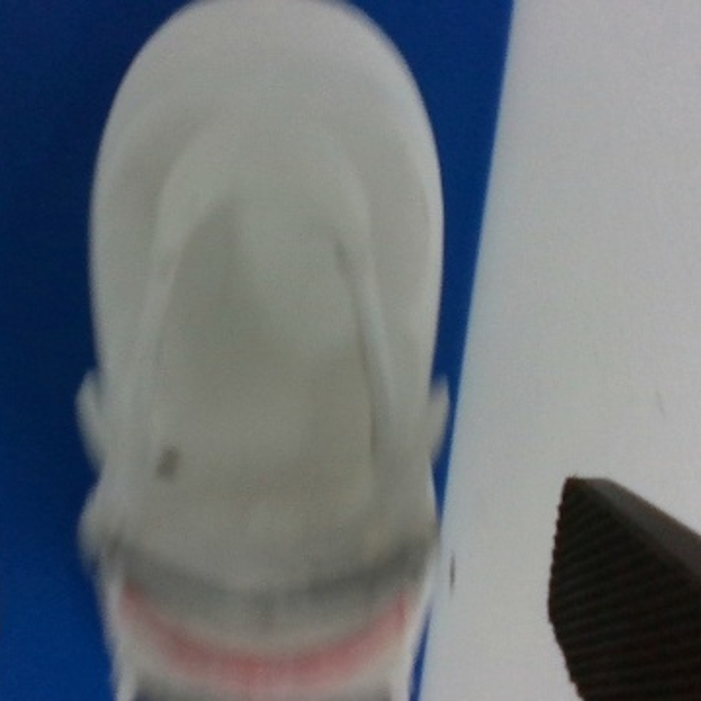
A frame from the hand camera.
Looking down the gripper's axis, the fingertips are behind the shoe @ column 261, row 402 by 0.025 metres.
